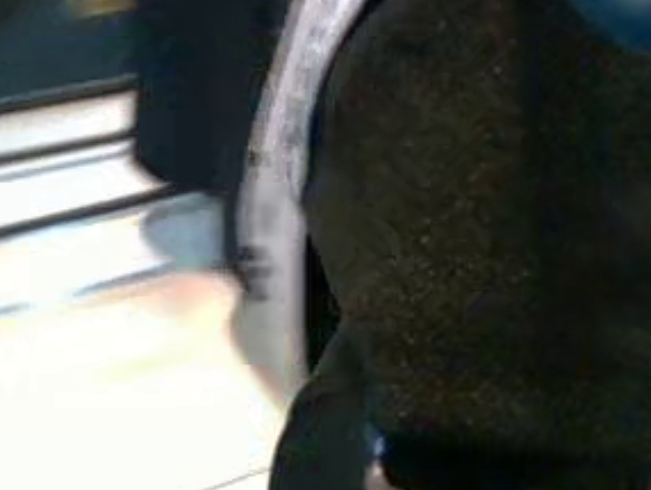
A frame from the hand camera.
how far is point (435, 456) from point (80, 288) in real life
Around 104.3 cm.

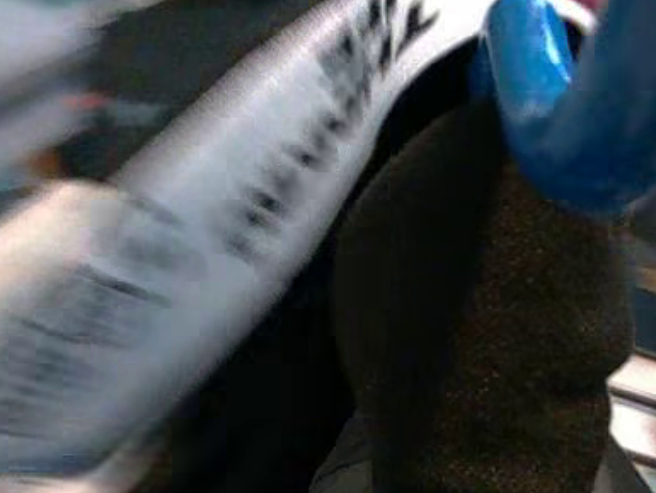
how far is point (483, 243) from point (411, 371) in real life
Around 1.5 cm.

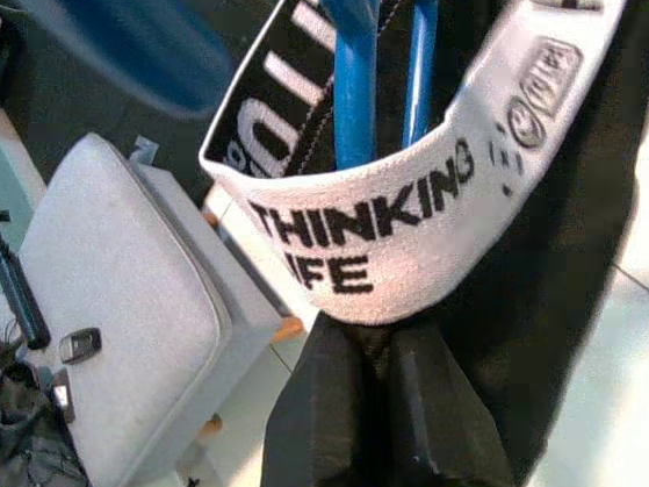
how far is point (200, 30) from point (197, 335) in real life
Around 60.4 cm.

